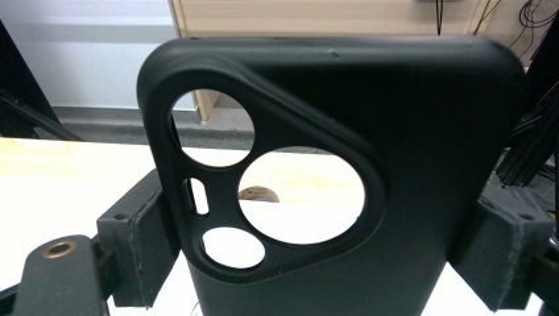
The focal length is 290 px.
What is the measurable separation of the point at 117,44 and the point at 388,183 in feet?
4.868

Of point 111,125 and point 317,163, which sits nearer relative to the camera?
point 317,163

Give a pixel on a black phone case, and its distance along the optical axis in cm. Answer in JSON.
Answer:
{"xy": [369, 132], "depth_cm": 6.0}

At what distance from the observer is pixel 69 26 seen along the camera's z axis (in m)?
1.231

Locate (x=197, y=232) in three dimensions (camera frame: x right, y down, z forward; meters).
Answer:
(-0.022, 0.020, 0.078)

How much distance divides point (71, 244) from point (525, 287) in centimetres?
10.2

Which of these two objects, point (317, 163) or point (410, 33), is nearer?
point (317, 163)

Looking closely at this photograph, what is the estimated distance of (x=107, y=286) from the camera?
2.45 inches

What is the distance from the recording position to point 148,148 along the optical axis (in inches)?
14.56

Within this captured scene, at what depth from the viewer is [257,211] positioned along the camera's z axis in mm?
264

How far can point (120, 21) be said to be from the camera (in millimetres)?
1189

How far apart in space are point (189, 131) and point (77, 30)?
64.2 cm

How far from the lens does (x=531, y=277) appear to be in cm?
6.3

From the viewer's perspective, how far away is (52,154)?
1.203 ft

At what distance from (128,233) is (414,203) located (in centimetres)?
6.6

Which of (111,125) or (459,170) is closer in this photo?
(459,170)

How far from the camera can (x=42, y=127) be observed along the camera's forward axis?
121.6 cm

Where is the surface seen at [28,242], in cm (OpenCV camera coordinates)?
(-21.5, 7.4, 24.5)
